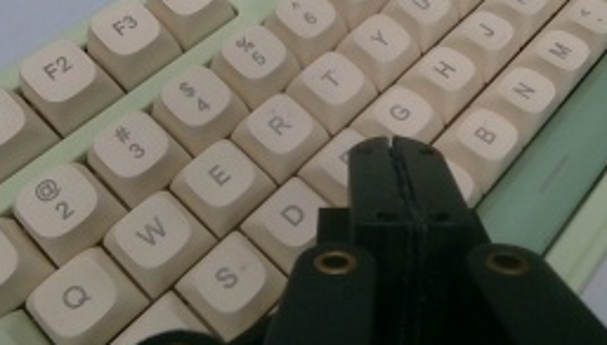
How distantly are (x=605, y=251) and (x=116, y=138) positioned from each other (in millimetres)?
118

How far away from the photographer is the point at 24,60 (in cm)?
12.6

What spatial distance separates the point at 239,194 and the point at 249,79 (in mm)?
30

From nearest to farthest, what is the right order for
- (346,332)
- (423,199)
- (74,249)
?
(346,332) < (423,199) < (74,249)

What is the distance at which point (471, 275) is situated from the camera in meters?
0.063

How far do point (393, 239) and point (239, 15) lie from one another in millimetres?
96

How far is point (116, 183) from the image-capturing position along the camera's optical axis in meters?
0.116

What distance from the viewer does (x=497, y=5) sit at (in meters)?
0.145

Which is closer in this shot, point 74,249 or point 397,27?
point 74,249

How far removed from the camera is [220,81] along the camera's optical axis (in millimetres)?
126

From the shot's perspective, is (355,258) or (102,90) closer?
(355,258)

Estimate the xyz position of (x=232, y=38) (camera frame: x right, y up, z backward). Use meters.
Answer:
(-0.018, 0.034, -0.131)

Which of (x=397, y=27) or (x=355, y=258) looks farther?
(x=397, y=27)

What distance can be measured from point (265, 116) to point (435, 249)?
0.065 meters

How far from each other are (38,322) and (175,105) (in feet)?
0.175

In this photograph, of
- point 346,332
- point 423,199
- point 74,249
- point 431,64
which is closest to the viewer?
point 346,332

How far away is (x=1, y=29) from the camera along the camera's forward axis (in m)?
0.182

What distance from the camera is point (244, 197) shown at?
0.117 meters

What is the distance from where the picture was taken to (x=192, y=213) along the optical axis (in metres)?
0.116

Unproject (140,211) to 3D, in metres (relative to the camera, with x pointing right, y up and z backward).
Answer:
(-0.035, -0.008, -0.114)

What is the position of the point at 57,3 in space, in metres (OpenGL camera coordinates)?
(-0.088, 0.061, -0.187)

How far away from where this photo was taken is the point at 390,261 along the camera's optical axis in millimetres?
72

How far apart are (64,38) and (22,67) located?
0.043 feet
